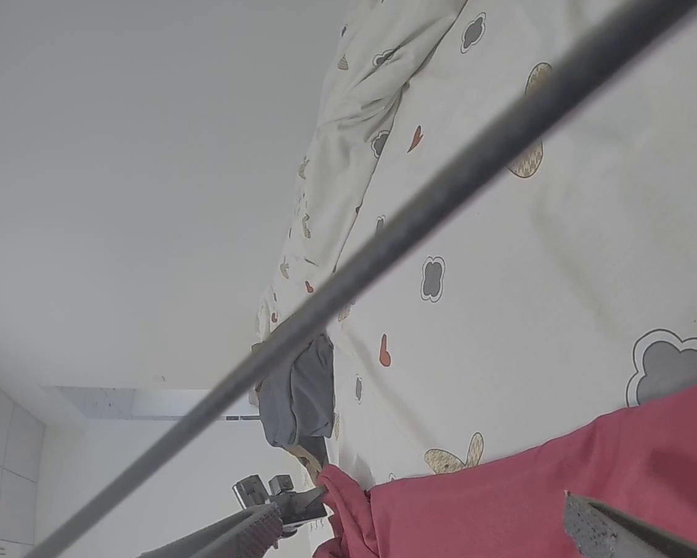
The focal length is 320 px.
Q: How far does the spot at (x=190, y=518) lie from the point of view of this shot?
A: About 241.7 centimeters.
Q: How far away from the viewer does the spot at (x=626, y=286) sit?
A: About 11.3 centimeters.
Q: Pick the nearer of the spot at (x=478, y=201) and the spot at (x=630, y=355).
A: The spot at (x=630, y=355).
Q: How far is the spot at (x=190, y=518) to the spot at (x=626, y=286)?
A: About 358.2 centimeters.
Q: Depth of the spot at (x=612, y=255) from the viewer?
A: About 12.3 centimeters.
